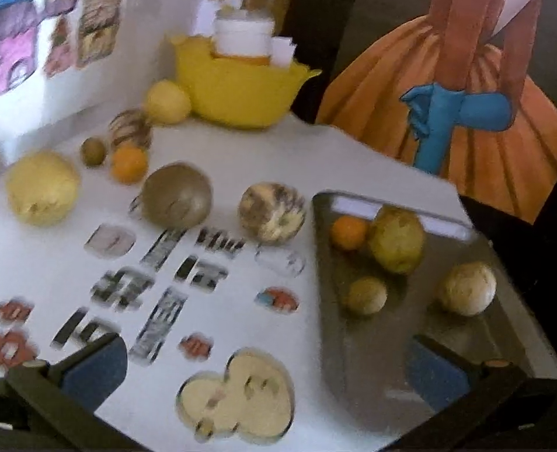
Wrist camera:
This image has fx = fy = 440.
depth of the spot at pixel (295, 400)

22.5 cm

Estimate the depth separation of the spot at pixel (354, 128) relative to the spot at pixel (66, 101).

55.4 cm

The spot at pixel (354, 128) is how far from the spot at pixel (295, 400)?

79.0 cm

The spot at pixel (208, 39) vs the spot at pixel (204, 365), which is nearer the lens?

The spot at pixel (204, 365)

